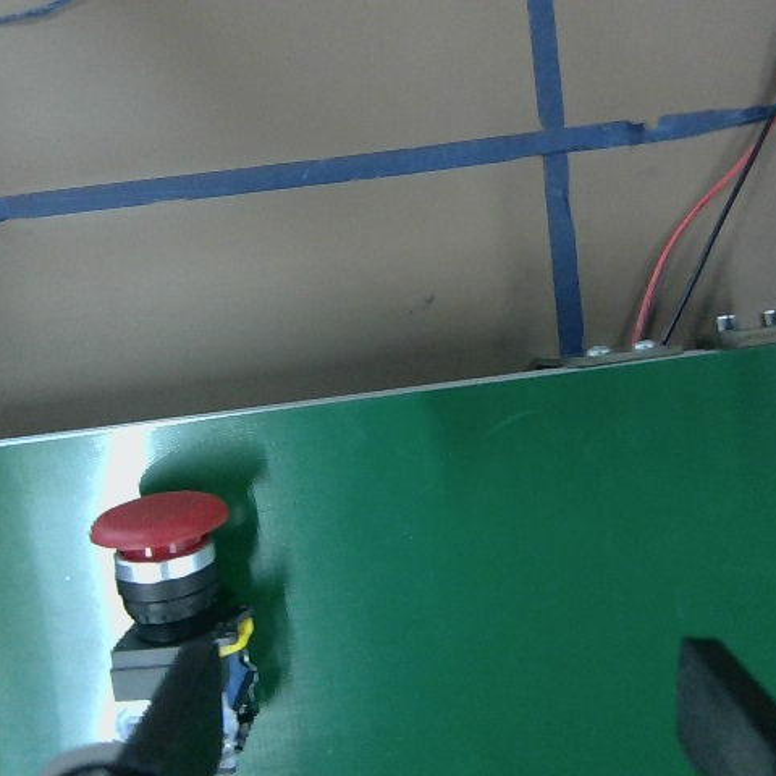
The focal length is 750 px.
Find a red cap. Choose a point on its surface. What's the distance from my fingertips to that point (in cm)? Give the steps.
Where the fingertips would meet: at (444, 658), depth ≈ 16.0 cm
Red cap: at (162, 526), depth ≈ 22.2 cm
Forward = object depth − fingertip depth = 22.2 − 16.0 = 6.2 cm
Right of the fingertips ≈ -7.9 cm
Down from the fingertips ≈ -1.7 cm
Distance = √(forward² + right² + down²) = √(6.2² + (-7.9)² + (-1.7)²) = 10.2 cm
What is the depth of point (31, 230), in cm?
31.1
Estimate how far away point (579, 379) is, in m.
0.232
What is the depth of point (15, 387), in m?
0.314
